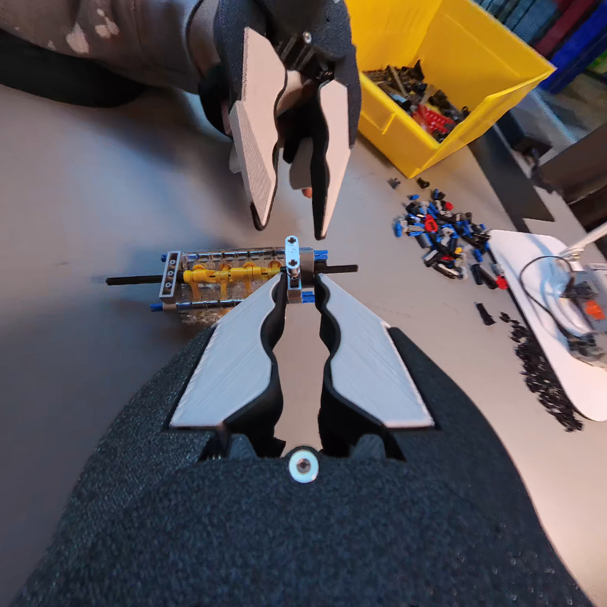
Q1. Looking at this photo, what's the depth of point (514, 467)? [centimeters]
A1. 5.6 centimetres

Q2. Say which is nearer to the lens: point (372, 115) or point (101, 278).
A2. point (101, 278)

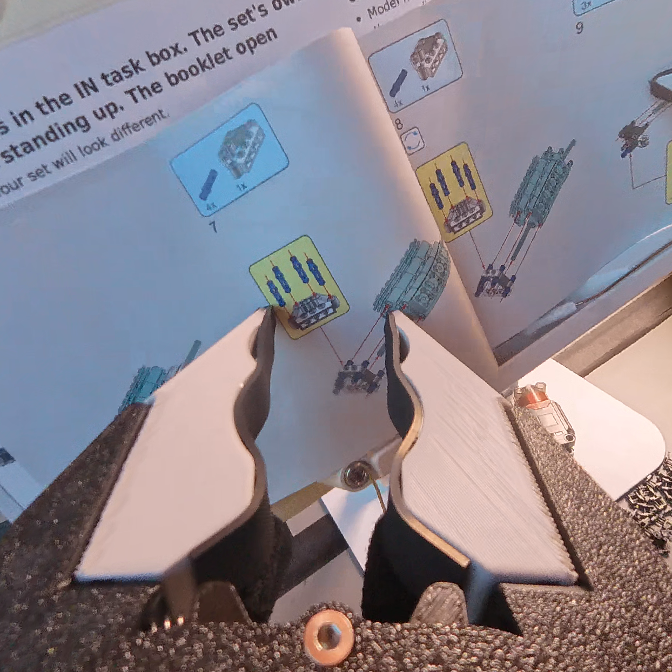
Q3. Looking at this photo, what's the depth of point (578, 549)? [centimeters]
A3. 6.5 centimetres

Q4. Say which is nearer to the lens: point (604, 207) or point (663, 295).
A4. point (604, 207)

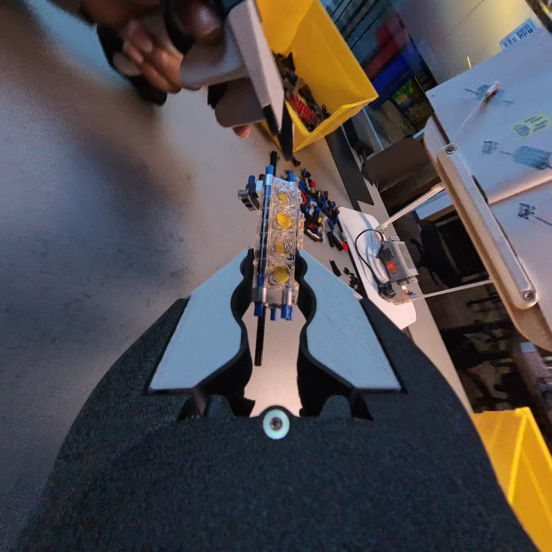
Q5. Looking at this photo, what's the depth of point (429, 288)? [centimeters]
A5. 275.7 centimetres

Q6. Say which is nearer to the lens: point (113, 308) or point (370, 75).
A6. point (113, 308)

